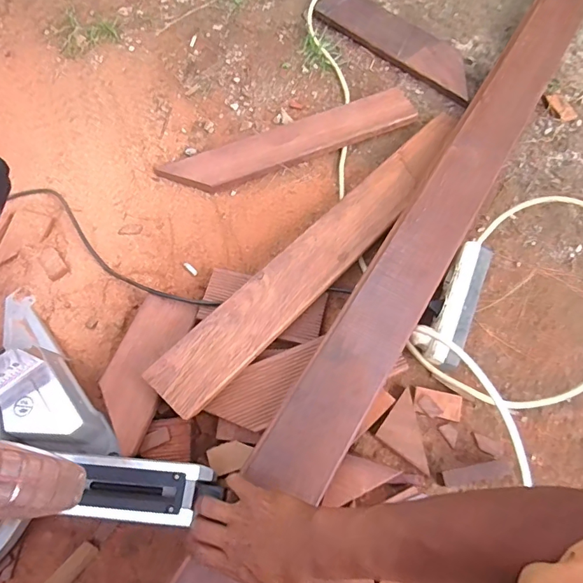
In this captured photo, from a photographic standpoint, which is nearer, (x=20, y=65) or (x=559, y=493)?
(x=559, y=493)

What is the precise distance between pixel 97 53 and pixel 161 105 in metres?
0.22

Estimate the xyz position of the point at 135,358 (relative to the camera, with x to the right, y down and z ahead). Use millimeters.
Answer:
(-220, 95, 630)

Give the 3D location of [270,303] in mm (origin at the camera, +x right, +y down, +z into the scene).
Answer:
(-29, 18, 629)

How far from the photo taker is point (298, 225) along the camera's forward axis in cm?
73.8

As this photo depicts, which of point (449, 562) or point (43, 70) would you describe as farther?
point (43, 70)

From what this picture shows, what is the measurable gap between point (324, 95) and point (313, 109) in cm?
4.6

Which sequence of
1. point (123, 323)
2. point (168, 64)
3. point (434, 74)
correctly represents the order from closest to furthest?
point (123, 323), point (434, 74), point (168, 64)

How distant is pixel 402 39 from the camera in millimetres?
881

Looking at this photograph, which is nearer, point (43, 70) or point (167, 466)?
point (167, 466)

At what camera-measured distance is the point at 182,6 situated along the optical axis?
0.99 meters

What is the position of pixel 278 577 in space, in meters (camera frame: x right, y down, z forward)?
(-0.012, 0.268, 0.417)

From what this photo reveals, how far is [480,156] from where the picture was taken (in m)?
0.70

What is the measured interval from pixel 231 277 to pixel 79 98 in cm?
52.0

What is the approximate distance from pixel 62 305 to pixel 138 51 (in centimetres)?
57.5

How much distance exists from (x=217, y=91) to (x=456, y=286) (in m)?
0.61

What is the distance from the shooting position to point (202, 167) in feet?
2.64

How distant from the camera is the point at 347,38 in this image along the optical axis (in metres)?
0.92

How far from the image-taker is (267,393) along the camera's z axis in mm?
589

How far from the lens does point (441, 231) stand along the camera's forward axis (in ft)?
2.12

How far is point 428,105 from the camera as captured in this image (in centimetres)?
84.3

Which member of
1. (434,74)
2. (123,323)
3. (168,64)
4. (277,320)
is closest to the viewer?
(277,320)

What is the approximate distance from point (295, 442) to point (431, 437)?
21.2cm
